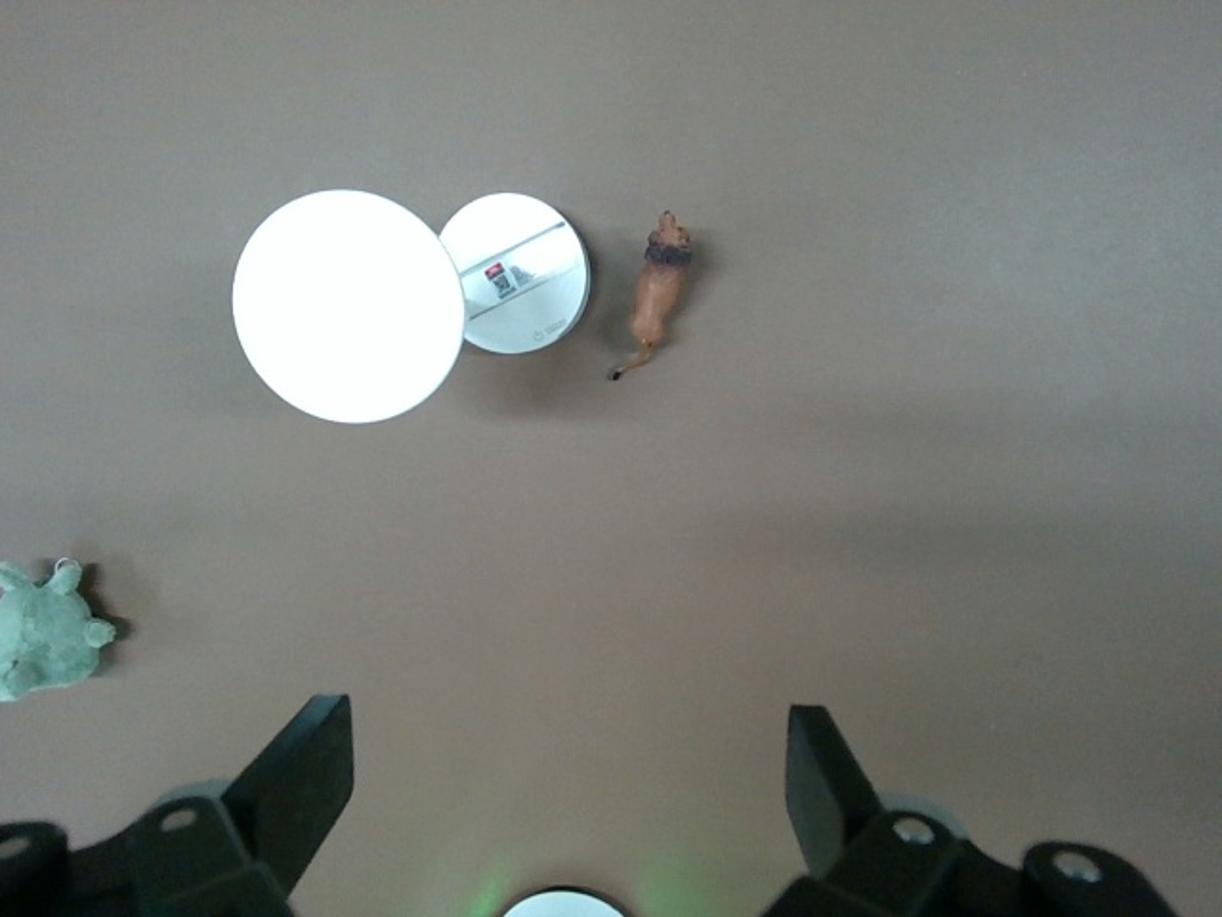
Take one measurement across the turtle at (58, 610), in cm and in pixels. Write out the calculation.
Real span ≈ 11.0 cm
Edges: (58, 560), (58, 686)
Apparent span = 686 − 560 = 126 px
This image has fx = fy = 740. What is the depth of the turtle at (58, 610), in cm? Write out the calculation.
Distance = focal length × real span ÷ apparent span = 740 × 11.0 ÷ 126 = 64.6 cm
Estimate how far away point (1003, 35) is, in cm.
53.3
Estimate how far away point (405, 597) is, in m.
0.651
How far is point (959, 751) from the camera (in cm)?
65.0
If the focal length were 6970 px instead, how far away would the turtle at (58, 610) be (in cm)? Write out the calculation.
Distance = focal length × real span ÷ apparent span = 6970 × 11.0 ÷ 126 = 608.5 cm
